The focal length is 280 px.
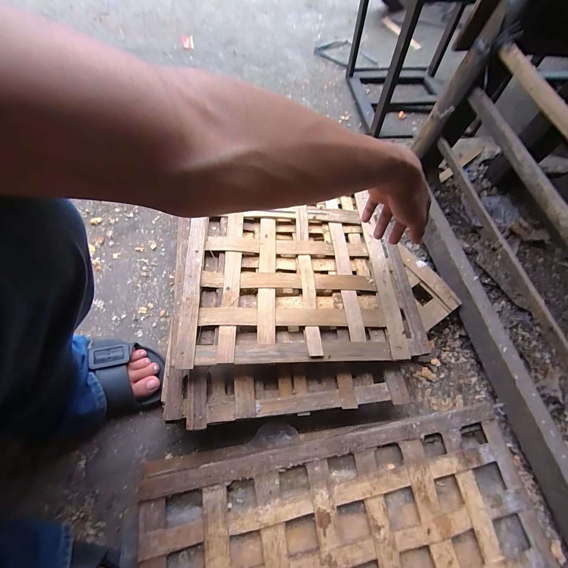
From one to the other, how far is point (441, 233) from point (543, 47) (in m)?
0.38

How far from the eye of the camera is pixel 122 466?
428mm

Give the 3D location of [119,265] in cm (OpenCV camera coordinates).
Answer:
(-34.1, -3.9, 58.2)

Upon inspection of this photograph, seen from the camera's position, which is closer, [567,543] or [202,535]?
[202,535]

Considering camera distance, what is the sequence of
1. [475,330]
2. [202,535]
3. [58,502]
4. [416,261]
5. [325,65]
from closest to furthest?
[202,535] → [58,502] → [475,330] → [416,261] → [325,65]

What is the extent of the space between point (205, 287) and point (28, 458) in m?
0.37

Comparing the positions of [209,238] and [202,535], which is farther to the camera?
[209,238]

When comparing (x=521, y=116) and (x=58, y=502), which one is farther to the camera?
(x=521, y=116)

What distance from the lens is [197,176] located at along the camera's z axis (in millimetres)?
146

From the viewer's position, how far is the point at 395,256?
0.54 metres

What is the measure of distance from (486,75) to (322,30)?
99.5cm

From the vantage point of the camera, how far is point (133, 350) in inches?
19.17

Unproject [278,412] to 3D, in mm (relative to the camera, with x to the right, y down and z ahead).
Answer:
(-8, 191, 419)

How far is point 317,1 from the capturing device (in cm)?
121.9

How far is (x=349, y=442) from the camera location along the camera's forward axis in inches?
16.50

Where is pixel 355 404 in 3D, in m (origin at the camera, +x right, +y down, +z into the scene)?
(0.109, 0.185, 0.432)

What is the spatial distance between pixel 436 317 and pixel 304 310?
280 millimetres

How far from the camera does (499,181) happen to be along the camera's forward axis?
75.9 centimetres

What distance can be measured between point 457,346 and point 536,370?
0.560 feet

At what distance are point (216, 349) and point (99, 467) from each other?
257mm

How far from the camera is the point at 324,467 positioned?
41.3cm

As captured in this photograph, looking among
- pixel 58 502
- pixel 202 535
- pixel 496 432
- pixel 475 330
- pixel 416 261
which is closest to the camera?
pixel 202 535

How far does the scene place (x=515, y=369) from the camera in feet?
1.60
